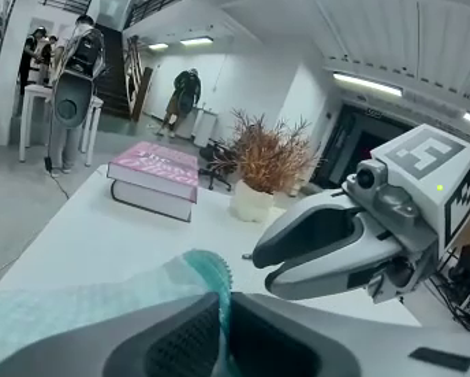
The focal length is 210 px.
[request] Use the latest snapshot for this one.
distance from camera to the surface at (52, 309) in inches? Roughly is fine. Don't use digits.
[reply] five inches
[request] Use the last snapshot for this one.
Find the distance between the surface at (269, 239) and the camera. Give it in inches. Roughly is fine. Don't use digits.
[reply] seven inches
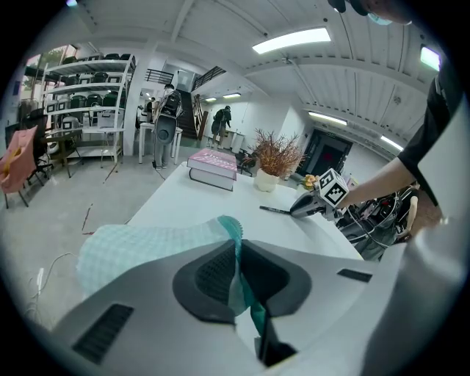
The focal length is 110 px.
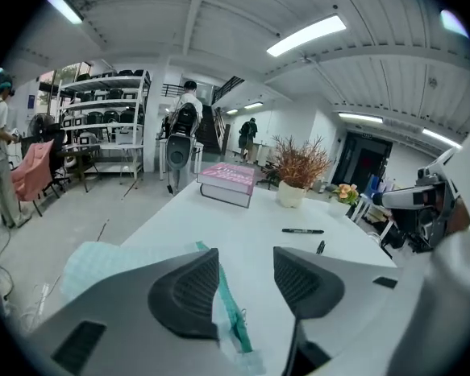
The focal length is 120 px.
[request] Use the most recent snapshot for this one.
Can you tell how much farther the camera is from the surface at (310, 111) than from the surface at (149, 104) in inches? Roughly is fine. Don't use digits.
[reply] twenty-seven inches
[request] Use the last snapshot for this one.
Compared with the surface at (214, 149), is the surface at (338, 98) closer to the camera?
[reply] yes
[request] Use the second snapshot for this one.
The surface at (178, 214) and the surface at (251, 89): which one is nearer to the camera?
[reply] the surface at (178, 214)
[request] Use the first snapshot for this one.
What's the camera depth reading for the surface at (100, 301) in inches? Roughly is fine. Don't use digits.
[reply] seven inches
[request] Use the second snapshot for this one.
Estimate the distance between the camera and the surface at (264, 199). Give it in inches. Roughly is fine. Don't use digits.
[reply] sixteen inches
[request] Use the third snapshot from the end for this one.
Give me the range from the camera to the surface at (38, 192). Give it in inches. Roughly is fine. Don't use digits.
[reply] fifty-two inches
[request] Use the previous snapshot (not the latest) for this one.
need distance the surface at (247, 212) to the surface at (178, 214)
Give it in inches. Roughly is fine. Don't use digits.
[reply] seven inches
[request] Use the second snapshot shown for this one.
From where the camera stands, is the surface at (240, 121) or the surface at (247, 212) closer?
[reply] the surface at (247, 212)
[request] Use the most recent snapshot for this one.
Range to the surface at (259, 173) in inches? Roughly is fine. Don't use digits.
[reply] one hundred thirty-five inches
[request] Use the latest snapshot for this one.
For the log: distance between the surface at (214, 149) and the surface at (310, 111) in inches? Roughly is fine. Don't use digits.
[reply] one hundred forty-four inches
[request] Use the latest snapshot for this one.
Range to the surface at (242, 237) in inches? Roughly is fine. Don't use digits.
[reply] ten inches
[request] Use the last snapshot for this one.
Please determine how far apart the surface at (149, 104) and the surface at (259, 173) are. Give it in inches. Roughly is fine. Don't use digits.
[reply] one hundred twenty-two inches
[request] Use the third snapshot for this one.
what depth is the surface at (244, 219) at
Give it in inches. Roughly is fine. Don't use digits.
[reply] twelve inches
